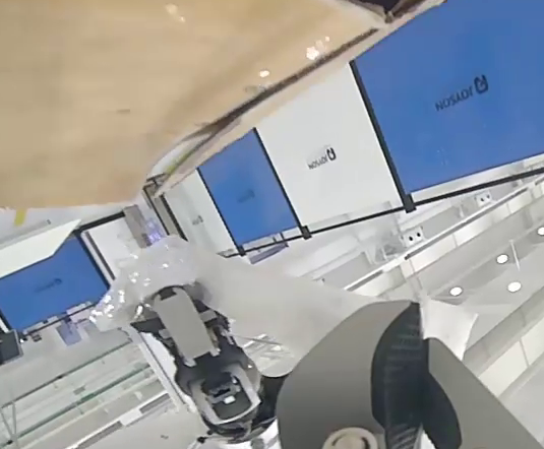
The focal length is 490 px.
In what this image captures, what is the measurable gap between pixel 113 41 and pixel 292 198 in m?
4.323

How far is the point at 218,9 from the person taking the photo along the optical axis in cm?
18.1

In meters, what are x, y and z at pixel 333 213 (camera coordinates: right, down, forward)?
(0.483, -0.100, 4.100)

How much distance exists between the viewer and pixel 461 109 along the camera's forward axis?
9.170 feet

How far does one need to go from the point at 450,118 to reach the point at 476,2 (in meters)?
0.594

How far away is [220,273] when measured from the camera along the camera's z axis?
0.328 meters

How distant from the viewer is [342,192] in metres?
3.914

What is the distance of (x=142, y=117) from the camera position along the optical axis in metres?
0.280

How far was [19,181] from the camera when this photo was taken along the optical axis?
0.348 meters

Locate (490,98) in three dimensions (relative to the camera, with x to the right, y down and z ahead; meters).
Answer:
(1.146, -0.704, 2.612)

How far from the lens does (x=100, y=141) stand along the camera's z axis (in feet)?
1.007

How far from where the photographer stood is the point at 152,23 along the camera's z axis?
0.614 ft

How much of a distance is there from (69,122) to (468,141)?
2.861 metres

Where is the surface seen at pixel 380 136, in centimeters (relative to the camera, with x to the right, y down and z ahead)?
(71.6, -59.7, 339.7)

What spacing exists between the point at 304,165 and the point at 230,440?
3.870 metres

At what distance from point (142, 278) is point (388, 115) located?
10.293 feet

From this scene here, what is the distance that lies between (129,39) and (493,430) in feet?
0.571

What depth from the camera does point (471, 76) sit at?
2.673 metres
